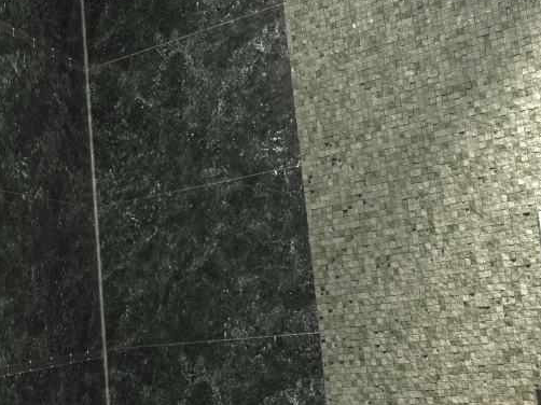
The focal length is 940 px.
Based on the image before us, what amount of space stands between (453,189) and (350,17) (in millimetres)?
670

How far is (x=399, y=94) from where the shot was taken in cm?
288

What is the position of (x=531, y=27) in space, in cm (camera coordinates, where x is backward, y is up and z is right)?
(-260, 50, 74)

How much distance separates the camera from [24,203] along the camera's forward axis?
10.5 feet

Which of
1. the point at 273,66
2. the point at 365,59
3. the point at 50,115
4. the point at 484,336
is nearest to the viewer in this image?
the point at 484,336

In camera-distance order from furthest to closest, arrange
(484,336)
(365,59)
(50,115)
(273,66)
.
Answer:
1. (50,115)
2. (273,66)
3. (365,59)
4. (484,336)

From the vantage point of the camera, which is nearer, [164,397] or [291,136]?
[291,136]

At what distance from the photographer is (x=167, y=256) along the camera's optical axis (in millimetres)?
3509

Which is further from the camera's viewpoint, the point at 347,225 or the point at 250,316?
the point at 250,316

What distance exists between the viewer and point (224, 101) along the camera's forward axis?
11.0 feet

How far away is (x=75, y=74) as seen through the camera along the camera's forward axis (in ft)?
12.2

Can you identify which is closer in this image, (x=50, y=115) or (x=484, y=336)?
(x=484, y=336)

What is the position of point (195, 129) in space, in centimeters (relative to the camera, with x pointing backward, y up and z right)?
(-344, 27, -27)

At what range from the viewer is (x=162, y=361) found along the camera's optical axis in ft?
11.5

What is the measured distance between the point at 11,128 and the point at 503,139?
161cm

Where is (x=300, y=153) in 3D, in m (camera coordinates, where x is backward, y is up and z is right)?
(-3.12, 0.16, 0.10)

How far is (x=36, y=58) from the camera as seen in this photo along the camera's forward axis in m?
3.40

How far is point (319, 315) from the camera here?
120 inches

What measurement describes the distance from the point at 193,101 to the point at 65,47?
23.5 inches

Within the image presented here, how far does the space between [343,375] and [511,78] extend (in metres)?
1.07

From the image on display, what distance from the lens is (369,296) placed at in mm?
2938

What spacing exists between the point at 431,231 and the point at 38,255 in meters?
1.35

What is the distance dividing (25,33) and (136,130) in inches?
21.9
